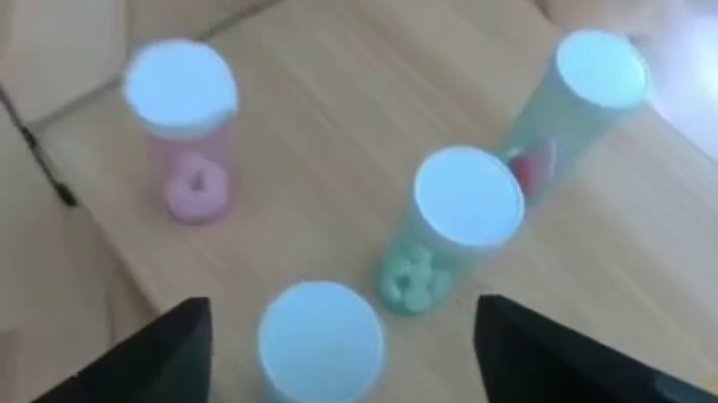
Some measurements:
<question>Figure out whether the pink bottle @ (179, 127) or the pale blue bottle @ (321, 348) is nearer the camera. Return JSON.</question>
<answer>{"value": "pale blue bottle"}</answer>
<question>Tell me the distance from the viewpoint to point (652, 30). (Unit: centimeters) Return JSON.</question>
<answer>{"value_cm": 33.1}</answer>
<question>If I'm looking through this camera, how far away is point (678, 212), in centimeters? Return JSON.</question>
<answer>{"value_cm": 22.5}</answer>
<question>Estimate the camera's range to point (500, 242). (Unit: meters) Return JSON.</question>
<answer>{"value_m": 0.138}</answer>
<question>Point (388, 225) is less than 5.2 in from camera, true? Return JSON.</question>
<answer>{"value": false}</answer>
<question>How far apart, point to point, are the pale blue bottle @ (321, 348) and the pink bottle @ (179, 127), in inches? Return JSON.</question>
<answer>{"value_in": 2.4}</answer>
